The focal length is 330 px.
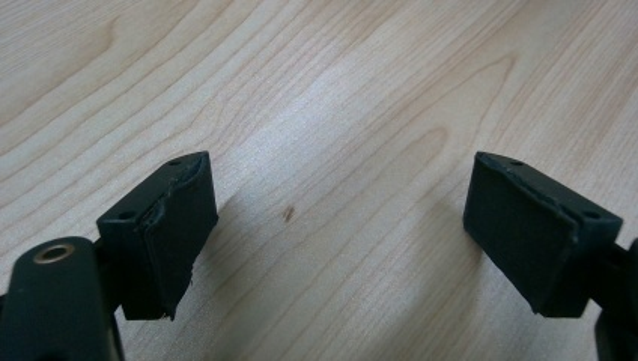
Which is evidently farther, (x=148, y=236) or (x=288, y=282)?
(x=288, y=282)

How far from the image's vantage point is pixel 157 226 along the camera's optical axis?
66mm

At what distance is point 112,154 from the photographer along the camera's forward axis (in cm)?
11.0

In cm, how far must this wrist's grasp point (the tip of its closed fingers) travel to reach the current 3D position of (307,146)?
1.2

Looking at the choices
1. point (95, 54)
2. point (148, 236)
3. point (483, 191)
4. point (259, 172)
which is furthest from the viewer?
point (95, 54)

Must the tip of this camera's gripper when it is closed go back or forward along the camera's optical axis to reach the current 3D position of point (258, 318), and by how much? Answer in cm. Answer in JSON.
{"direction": "back", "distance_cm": 1.8}

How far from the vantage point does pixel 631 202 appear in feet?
0.345

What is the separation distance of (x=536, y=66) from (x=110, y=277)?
0.157 metres

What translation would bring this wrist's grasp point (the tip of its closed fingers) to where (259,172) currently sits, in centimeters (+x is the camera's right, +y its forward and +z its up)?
(-2.4, 0.1, -0.2)

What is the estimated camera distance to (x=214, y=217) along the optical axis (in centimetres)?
9.8

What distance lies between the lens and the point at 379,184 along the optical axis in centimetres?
10.7

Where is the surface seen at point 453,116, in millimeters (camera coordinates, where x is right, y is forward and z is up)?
(49, 118, 23)

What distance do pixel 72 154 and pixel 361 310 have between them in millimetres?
108

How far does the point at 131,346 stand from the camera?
8.7 cm

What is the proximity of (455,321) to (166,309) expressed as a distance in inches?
2.92

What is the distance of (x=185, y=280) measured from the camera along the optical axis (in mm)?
77

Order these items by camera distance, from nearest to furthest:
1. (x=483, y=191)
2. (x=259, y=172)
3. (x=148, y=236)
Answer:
(x=148, y=236) → (x=483, y=191) → (x=259, y=172)

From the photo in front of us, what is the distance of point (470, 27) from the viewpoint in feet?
0.449

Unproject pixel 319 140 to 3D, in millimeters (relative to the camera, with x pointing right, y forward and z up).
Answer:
(0, 114, 14)

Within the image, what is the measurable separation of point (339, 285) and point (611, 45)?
0.487ft

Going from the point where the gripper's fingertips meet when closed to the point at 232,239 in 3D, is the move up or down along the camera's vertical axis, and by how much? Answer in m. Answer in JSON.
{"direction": "down", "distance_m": 0.023}

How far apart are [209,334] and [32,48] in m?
0.133

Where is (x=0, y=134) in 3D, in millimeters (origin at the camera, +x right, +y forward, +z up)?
(-111, 113, 16)

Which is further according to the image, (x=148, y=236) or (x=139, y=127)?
(x=139, y=127)

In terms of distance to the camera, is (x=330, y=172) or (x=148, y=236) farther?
(x=330, y=172)

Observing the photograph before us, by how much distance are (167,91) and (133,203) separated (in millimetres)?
69

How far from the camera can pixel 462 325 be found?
3.53 inches
